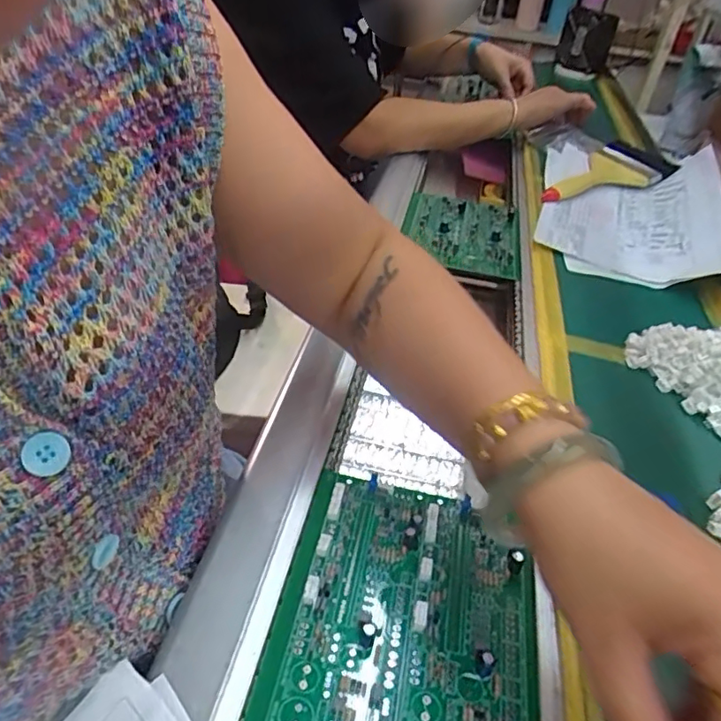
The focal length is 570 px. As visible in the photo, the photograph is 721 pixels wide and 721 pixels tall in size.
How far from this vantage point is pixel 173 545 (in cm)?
32.5

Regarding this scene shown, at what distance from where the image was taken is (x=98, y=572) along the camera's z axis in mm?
273

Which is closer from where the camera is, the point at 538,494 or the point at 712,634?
the point at 712,634

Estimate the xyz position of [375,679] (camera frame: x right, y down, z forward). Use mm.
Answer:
(8, 159, 288)

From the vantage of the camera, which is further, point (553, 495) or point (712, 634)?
point (553, 495)

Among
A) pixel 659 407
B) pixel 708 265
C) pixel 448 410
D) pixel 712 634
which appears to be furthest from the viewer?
pixel 708 265

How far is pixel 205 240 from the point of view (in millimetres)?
283

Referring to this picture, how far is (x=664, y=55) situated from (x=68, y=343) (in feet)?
5.89

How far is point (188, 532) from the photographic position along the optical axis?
1.113 ft

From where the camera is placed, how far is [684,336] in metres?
0.49

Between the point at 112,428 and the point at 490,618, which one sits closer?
the point at 112,428

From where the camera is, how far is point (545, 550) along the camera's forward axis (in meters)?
0.22

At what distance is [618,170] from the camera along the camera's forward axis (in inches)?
31.60

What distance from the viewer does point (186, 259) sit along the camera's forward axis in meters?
0.28

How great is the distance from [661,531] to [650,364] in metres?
0.33

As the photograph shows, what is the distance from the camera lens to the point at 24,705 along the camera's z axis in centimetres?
23.2

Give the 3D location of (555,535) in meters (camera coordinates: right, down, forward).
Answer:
(0.074, 0.066, 0.218)

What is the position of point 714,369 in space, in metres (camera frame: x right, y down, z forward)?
(0.280, 0.007, 0.455)

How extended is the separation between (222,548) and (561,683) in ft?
0.62

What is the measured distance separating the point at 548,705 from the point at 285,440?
21.4cm

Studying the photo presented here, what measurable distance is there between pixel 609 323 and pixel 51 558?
479 mm

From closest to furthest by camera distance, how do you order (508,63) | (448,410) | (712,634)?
(712,634), (448,410), (508,63)

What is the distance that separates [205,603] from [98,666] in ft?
0.18
